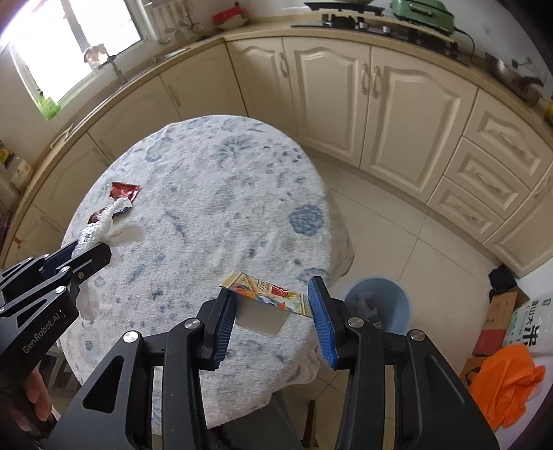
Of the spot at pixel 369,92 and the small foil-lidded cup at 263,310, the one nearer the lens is the small foil-lidded cup at 263,310.
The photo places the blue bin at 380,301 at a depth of 0.69 m.
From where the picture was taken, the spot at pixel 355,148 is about 0.95 m away.
